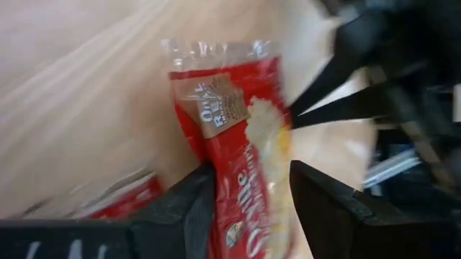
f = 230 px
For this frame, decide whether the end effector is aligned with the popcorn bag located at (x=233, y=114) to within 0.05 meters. yep
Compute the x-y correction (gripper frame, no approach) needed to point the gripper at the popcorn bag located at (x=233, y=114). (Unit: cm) 1.0 centimeters left / 2.3 centimeters up
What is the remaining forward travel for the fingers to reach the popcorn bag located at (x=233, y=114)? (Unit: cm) 1.7 centimeters
